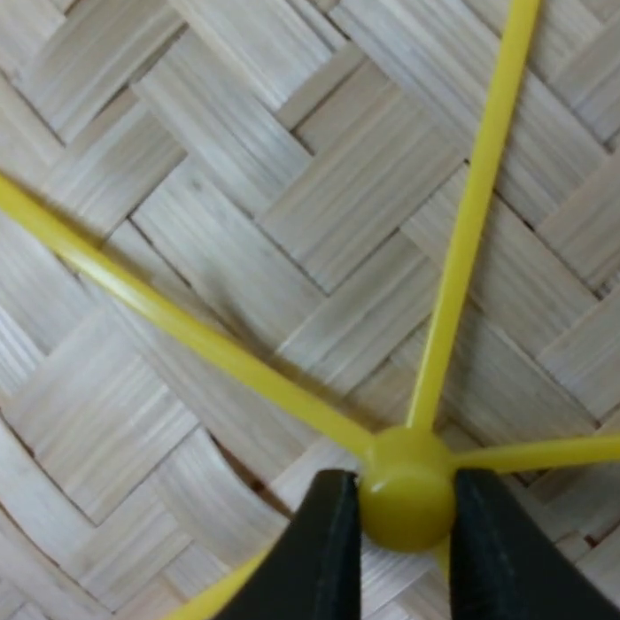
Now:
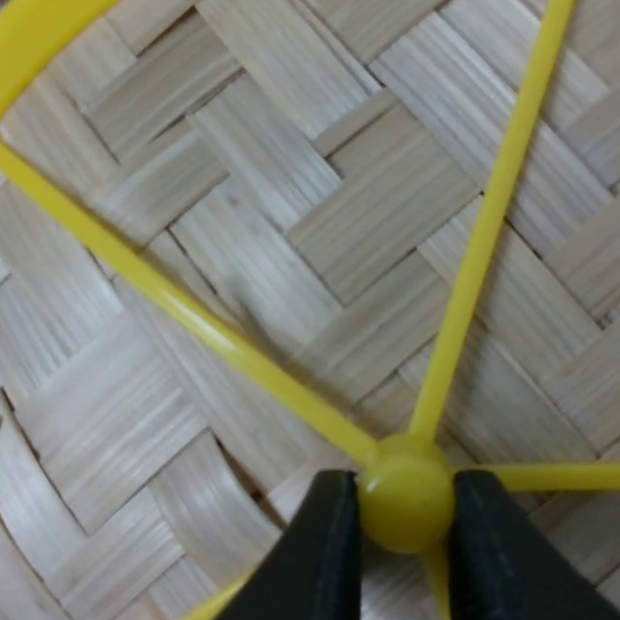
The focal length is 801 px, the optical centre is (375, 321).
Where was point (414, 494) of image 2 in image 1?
moved
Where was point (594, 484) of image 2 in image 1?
moved
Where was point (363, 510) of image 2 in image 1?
on the gripper
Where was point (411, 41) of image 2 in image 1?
out of view
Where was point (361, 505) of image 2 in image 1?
on the gripper
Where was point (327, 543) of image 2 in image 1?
on the gripper
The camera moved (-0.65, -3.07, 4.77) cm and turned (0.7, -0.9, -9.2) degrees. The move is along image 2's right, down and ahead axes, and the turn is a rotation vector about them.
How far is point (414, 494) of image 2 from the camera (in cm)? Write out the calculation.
Match in image 1: it moved, so can't triangulate
Depth by eye ≈ 10.6 cm
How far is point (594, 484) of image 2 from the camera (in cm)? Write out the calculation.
Match in image 1: it moved, so can't triangulate
Depth by eye ≈ 12.1 cm
